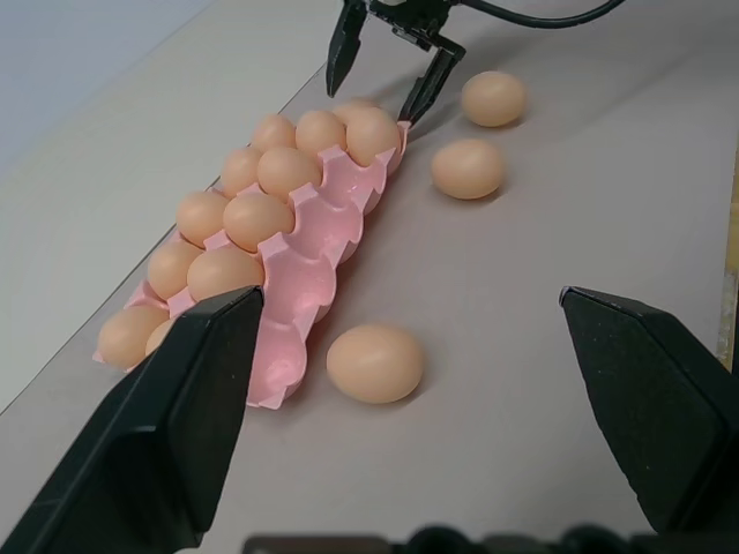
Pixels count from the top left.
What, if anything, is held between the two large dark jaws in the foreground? Nothing
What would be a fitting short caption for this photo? Robot grippers beside a pink tray of eggs
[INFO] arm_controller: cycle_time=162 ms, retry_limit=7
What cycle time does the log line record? 162 ms
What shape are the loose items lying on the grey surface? Oval, egg-shaped
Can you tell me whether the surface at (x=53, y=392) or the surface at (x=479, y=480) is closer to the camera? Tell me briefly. Should be the surface at (x=479, y=480).
